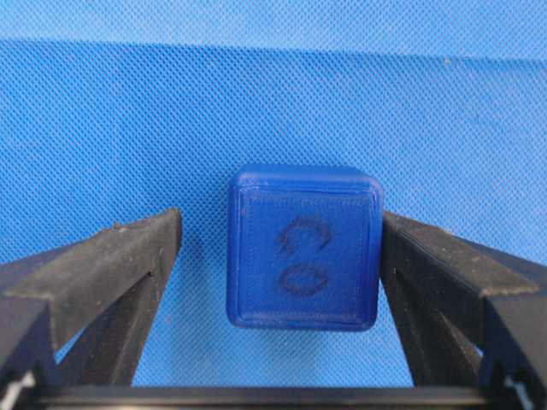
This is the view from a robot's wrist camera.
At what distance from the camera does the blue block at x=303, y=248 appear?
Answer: 14.3 cm.
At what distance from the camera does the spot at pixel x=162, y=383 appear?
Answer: 19.1 cm.
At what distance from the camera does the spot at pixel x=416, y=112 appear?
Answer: 17.7 cm.
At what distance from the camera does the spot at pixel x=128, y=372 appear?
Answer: 12.9 cm.
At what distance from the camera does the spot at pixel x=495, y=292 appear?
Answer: 9.3 cm.
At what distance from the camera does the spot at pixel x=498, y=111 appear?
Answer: 17.7 cm.
